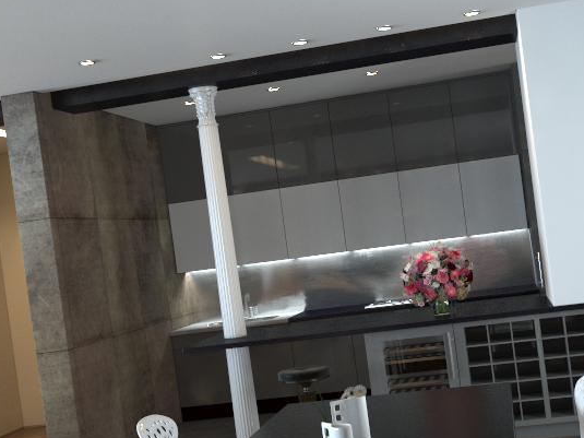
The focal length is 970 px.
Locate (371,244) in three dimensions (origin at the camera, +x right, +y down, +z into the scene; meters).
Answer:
(0.79, 0.25, 9.57)

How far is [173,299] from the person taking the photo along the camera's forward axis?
9791mm

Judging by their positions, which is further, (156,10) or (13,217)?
(13,217)

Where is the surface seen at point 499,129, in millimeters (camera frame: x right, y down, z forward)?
(2000, -860, 9327)

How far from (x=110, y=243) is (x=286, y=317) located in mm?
1984

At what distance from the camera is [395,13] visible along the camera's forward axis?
20.9 ft

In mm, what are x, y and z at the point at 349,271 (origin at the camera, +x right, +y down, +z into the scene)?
(600, 544, 9990)

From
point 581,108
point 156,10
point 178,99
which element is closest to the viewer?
point 156,10

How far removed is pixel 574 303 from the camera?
260 inches

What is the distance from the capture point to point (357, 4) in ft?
19.7

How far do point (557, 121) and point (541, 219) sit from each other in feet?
2.25

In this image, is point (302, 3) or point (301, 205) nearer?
point (302, 3)

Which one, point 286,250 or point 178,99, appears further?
point 286,250

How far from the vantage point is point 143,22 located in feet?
19.0

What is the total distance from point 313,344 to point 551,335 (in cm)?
304

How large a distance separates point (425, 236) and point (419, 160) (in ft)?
2.46

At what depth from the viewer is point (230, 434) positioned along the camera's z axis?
28.1 feet

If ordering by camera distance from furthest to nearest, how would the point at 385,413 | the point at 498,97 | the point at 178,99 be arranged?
the point at 498,97 > the point at 178,99 > the point at 385,413

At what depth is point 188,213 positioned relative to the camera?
9967 mm

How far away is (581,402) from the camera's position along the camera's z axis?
4.14 metres

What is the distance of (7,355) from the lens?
10.5 metres

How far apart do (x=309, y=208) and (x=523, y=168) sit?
2.13 metres

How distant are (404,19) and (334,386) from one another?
13.1 ft
